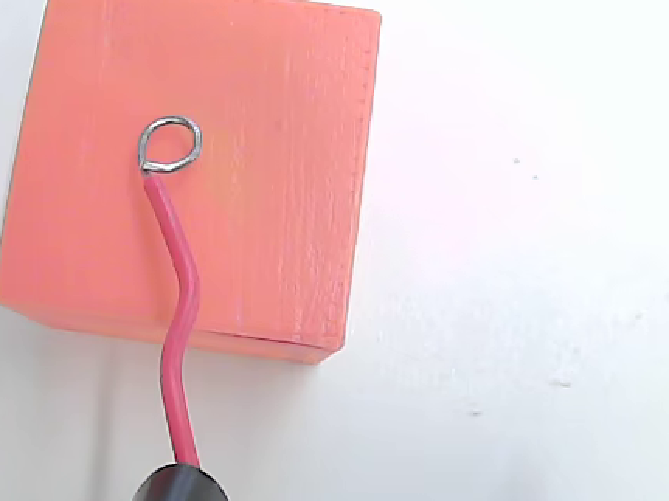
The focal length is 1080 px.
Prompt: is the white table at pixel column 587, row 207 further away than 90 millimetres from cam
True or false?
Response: True

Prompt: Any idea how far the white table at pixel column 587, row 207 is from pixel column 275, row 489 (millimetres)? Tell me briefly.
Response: Just about 81 millimetres.

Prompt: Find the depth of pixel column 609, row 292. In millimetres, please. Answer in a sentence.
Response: It's about 203 millimetres away.

